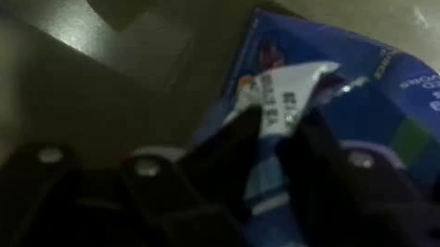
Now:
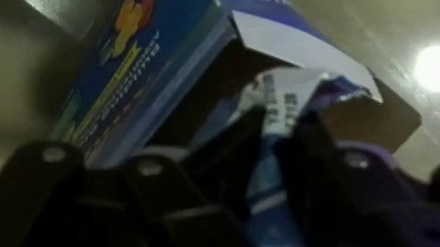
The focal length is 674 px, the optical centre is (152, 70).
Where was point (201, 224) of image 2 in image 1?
on the gripper
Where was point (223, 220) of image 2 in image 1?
on the gripper
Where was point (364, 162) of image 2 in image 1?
on the gripper
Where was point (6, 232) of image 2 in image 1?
on the gripper
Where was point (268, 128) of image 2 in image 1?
on the gripper
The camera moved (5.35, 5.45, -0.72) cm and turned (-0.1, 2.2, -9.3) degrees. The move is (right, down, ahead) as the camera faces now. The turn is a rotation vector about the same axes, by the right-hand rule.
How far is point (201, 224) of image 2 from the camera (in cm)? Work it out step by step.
Same point in image 1: it moves with the camera, so can't triangulate
Estimated depth: about 10.3 cm
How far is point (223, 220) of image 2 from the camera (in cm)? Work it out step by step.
Same point in image 1: it moves with the camera, so can't triangulate
Estimated depth: about 10.3 cm
